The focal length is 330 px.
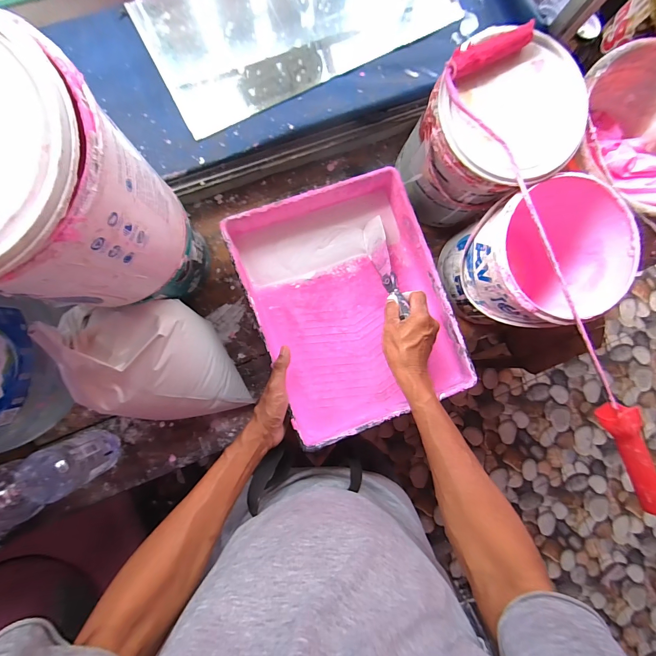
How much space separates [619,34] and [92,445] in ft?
3.307

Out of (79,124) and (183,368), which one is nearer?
(79,124)

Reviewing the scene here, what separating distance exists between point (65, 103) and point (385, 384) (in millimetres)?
451

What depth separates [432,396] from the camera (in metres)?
0.403

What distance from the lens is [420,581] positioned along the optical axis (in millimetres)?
295

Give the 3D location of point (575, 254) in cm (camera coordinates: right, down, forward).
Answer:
(37.4, -11.1, 50.0)

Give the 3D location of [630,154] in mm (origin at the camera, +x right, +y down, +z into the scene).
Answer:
(467, -268, 512)

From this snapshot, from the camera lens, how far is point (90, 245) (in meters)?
0.240

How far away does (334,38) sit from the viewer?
83.7 cm

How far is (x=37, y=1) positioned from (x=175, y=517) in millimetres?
456

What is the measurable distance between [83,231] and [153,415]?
12.76 inches

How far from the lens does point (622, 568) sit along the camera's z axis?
1.423 m

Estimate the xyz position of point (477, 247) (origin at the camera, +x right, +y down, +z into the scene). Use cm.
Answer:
(20.4, -11.0, 45.4)

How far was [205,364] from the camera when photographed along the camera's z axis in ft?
1.593

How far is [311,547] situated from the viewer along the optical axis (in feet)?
0.975

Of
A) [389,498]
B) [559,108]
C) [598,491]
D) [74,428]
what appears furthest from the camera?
[598,491]

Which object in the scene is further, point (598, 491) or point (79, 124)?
point (598, 491)

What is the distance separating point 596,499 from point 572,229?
1491 millimetres

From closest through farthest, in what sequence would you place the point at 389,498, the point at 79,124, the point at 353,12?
the point at 79,124, the point at 389,498, the point at 353,12

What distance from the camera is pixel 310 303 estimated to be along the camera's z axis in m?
0.523

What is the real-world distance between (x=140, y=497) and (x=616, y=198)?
130.4 centimetres

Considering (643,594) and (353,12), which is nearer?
(353,12)

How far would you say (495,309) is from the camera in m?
0.471
